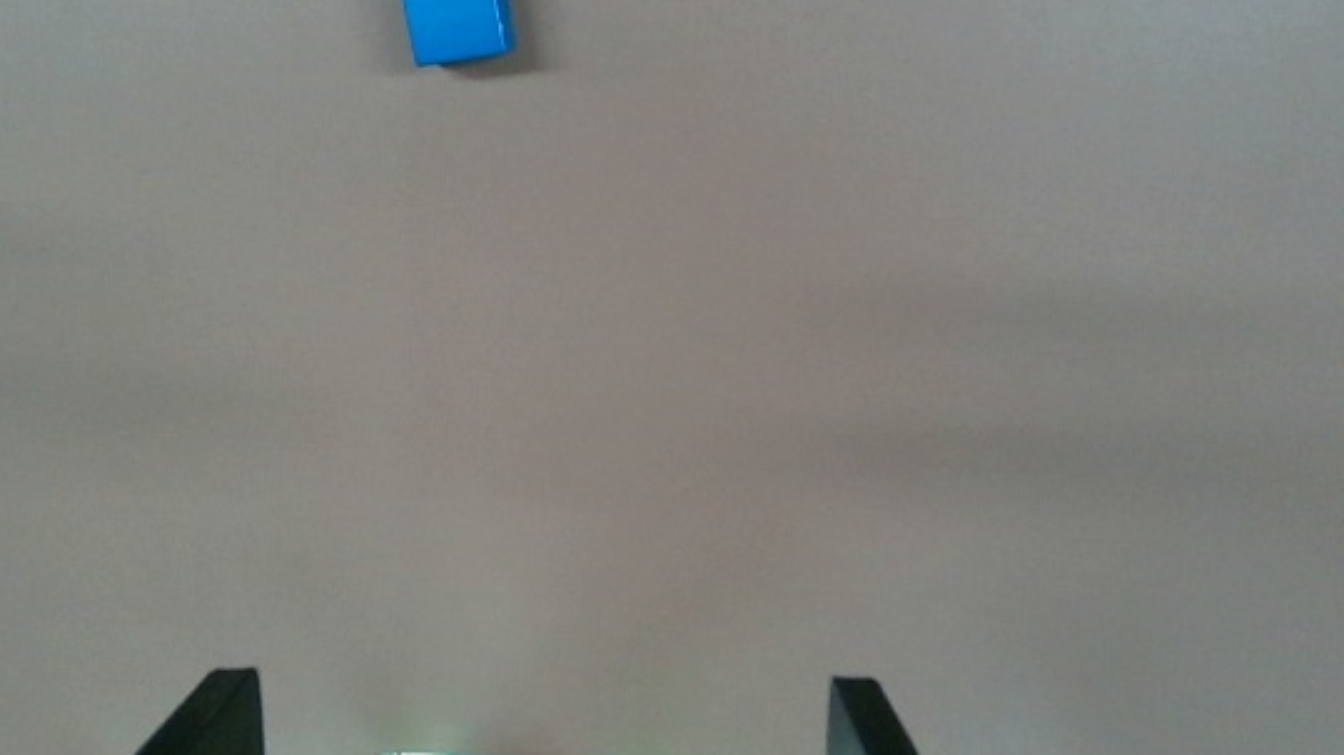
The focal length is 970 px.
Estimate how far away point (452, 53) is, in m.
0.518
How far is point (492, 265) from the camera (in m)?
0.598
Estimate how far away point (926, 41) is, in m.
0.552
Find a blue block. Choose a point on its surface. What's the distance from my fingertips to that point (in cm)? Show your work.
Where the fingertips would meet: at (556, 698), depth ≈ 16.4 cm
Blue block: at (455, 1), depth ≈ 50.8 cm
Ahead = object depth − fingertip depth = 50.8 − 16.4 = 34.4 cm
Right of the fingertips ≈ -7.6 cm
Down from the fingertips ≈ -24.3 cm
Distance = √(ahead² + right² + down²) = √(34.4² + (-7.6)² + (-24.3)²) = 42.8 cm
